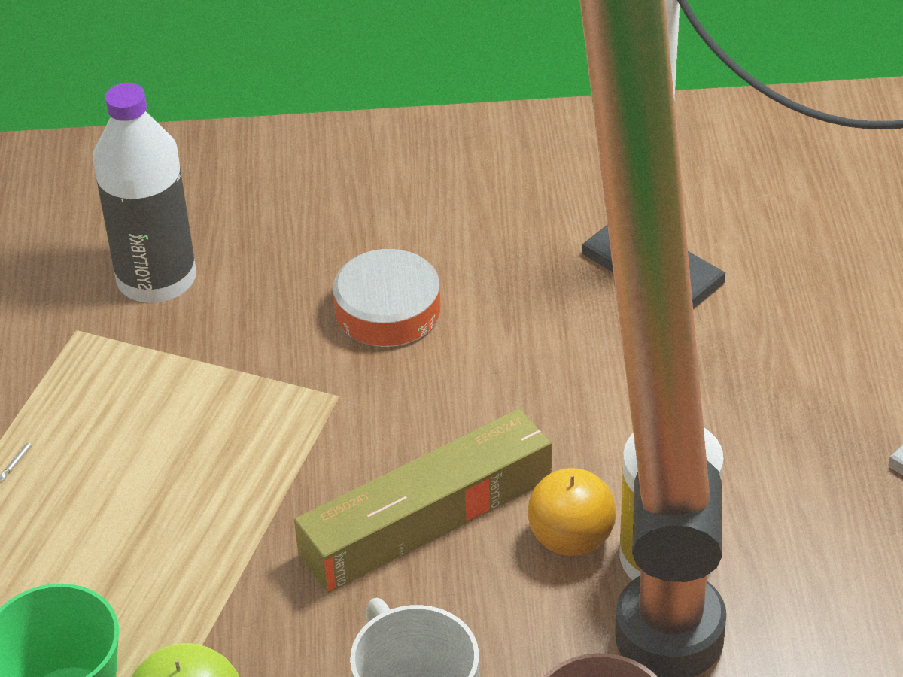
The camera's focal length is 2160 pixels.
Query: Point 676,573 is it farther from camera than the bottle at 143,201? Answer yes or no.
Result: No.
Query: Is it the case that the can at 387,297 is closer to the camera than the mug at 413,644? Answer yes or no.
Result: No.
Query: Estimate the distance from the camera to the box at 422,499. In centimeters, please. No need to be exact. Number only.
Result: 155
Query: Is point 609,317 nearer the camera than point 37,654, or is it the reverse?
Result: point 37,654
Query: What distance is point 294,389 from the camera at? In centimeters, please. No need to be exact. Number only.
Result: 169
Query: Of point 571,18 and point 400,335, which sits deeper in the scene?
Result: point 571,18
